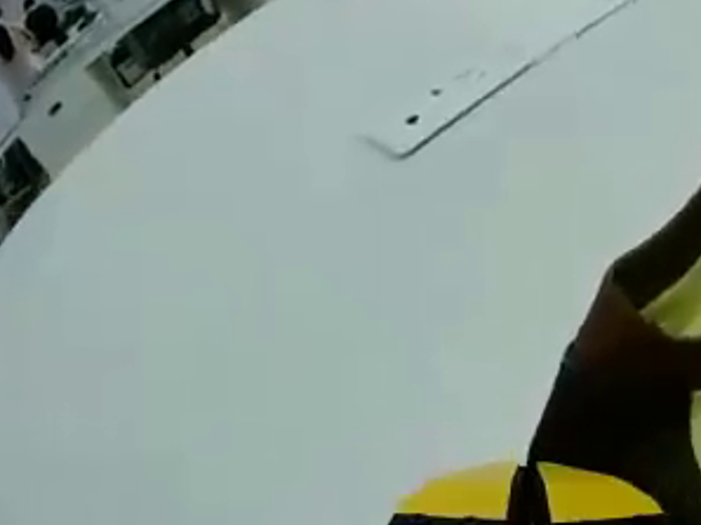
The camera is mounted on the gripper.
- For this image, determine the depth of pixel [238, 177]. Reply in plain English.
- Somewhere near 42 centimetres.
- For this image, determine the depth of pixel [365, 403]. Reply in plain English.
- Somewhere near 23 centimetres.
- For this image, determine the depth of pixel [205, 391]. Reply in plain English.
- Somewhere near 29 centimetres.
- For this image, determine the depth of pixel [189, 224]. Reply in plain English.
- Somewhere near 41 centimetres.
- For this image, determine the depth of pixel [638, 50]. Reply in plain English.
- Somewhere near 30 centimetres.
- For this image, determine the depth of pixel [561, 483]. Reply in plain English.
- Somewhere near 9 centimetres.
